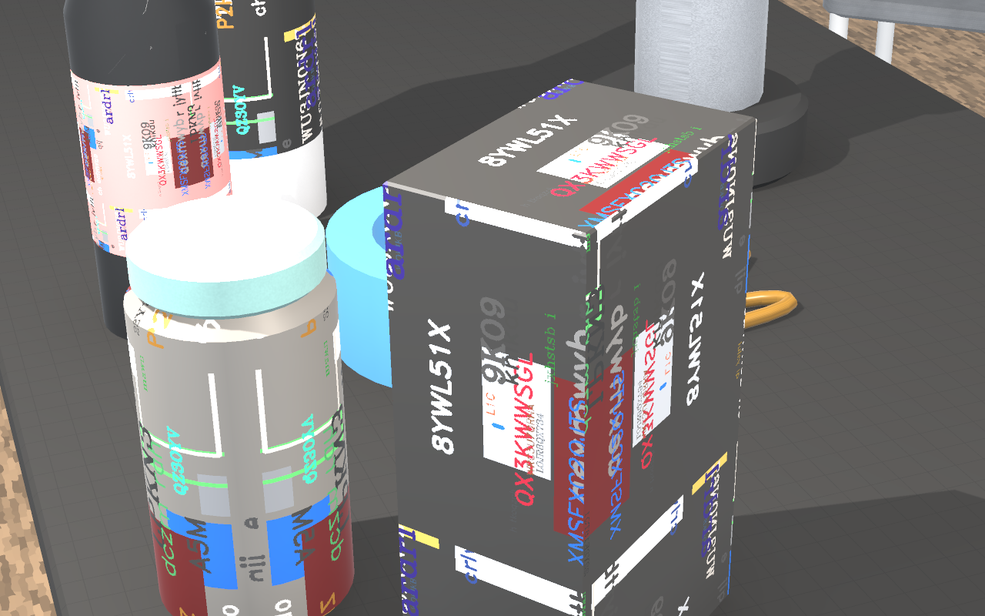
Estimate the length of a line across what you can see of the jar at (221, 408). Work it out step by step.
Actual span: about 6.3 cm
Endpoints: (137, 414), (343, 401)
Apparent span = sqrt((343 - 137)^2 + (414 - 401)^2) = 206 px
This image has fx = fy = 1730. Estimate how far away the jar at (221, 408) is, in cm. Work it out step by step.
Depth = focal length * actual span / apparent span = 1730 * 6.3 / 206 = 52.9 cm
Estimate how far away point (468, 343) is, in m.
0.462
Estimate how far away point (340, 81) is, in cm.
101.8
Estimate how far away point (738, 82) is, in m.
0.861
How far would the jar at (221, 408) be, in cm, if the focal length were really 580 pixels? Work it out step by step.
Depth = focal length * actual span / apparent span = 580 * 6.3 / 206 = 17.7 cm
